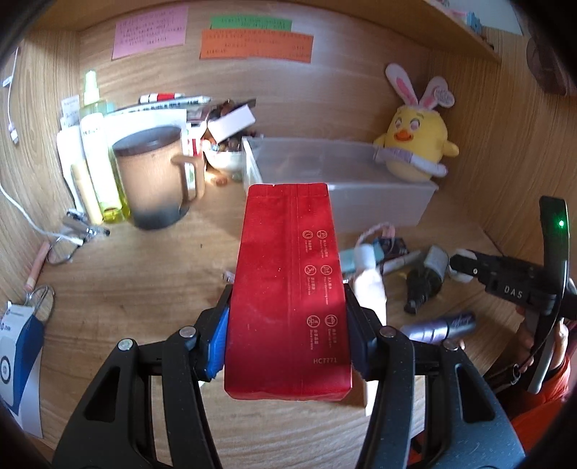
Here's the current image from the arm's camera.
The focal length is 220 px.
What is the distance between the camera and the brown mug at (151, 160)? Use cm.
Somewhere near 19.1 cm.
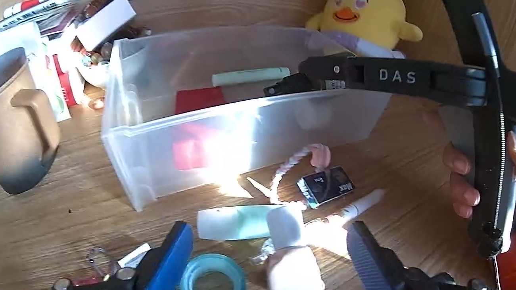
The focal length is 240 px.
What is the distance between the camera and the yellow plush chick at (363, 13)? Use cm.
Somewhere near 29.7 cm.
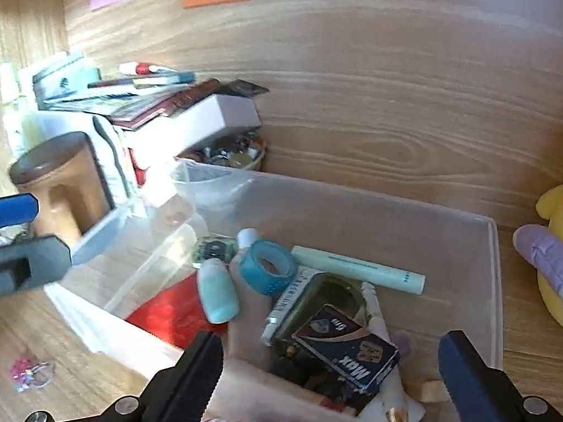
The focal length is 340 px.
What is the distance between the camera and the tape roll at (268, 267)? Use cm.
Somewhere near 24.4 cm.
